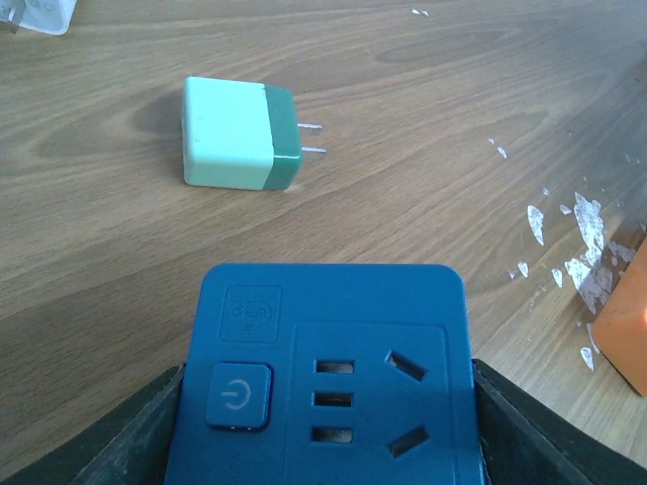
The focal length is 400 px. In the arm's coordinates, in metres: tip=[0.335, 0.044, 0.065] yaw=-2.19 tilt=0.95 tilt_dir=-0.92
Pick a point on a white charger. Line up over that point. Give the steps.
White charger: at (41, 17)
Spot straight below the gripper: (325, 388)
Gap right in the picture ≈ -0.103 m
Gap up in the picture ≈ 0.145 m
Picture right, in the arm's axes = (cos(yaw), sin(yaw)) = (cos(-2.19), sin(-2.19)) = (-0.580, -0.814)
Picture up, in the arm's axes = (-sin(yaw), cos(yaw)) = (0.814, -0.580)
Move = gap right × picture right + gap up × picture up = -0.103 × (-0.580, -0.814) + 0.145 × (0.814, -0.580) = (0.178, 0.000) m
Target = tip + move = (0.335, 0.044) + (0.178, 0.000) = (0.513, 0.044) m
Length of the move = √(0.178² + 0.000²) = 0.178 m
Lined up to begin with (within 0.02 m)? 0.178 ≥ 0.02, so no
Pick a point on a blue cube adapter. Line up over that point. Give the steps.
Blue cube adapter: at (329, 373)
Spot straight below the gripper: (325, 388)
Gap right in the picture ≈ -0.006 m
Gap up in the picture ≈ 0.001 m
Picture right, in the arm's axes = (cos(yaw), sin(yaw)) = (cos(-2.19), sin(-2.19)) = (-0.580, -0.814)
Picture up, in the arm's axes = (-sin(yaw), cos(yaw)) = (0.814, -0.580)
Move = gap right × picture right + gap up × picture up = -0.006 × (-0.580, -0.814) + 0.001 × (0.814, -0.580) = (0.004, 0.004) m
Target = tip + move = (0.335, 0.044) + (0.004, 0.004) = (0.339, 0.048) m
Length of the move = √(0.004² + 0.004²) = 0.006 m
Lined up to begin with (within 0.02 m)? 0.006 < 0.02, so yes
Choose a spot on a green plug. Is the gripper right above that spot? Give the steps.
Green plug: at (241, 128)
Spot straight below the gripper: (325, 388)
Gap right in the picture ≈ -0.022 m
Gap up in the picture ≈ 0.098 m
Picture right, in the arm's axes = (cos(yaw), sin(yaw)) = (cos(-2.19), sin(-2.19)) = (-0.580, -0.814)
Picture up, in the arm's axes = (-sin(yaw), cos(yaw)) = (0.814, -0.580)
Move = gap right × picture right + gap up × picture up = -0.022 × (-0.580, -0.814) + 0.098 × (0.814, -0.580) = (0.093, -0.039) m
Target = tip + move = (0.335, 0.044) + (0.093, -0.039) = (0.428, 0.005) m
Length of the move = √(0.093² + (-0.039)²) = 0.101 m
Lined up (within 0.02 m)? 0.101 ≥ 0.02, so no
